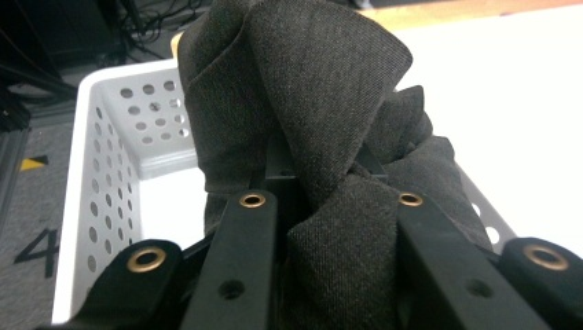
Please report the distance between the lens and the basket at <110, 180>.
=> Approx. 0.181 meters
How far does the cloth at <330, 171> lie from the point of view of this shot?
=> Approx. 0.081 meters
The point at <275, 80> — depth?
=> Approx. 0.086 meters
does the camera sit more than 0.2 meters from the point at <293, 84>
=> No
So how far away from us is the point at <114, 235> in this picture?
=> Approx. 0.169 meters
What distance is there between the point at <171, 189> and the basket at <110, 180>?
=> Approx. 0.066 meters
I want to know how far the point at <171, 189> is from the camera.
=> Approx. 0.245 meters
